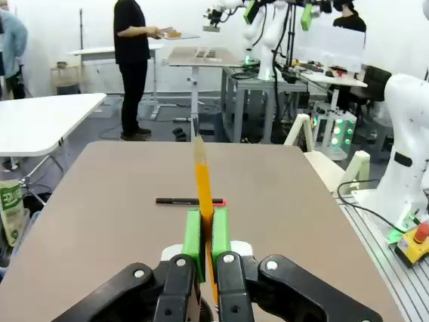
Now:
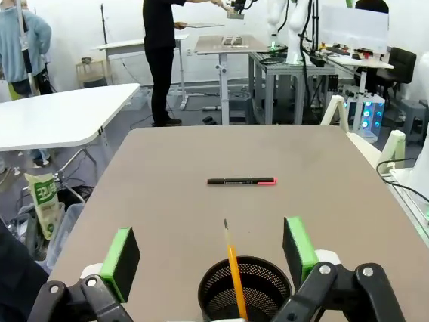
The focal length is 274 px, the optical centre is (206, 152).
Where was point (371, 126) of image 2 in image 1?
[342, 143]
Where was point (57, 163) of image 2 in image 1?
[25, 169]
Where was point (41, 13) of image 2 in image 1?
[21, 13]
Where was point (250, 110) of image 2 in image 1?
[219, 124]
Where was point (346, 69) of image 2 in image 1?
[318, 86]
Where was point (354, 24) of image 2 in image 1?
[329, 42]
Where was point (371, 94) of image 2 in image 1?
[343, 112]
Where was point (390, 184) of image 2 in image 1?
[351, 206]
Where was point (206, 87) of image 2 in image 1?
[179, 98]
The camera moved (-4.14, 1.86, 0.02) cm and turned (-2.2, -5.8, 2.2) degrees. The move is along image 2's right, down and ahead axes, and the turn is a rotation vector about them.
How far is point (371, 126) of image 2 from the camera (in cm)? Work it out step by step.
Match in image 1: (342, 143)
Lens distortion: too large to triangulate
Depth by eye ~ 256.5 cm
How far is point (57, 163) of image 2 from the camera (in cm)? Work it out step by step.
Match in image 1: (25, 169)
Lens distortion: too large to triangulate
Depth by eye ~ 241.9 cm
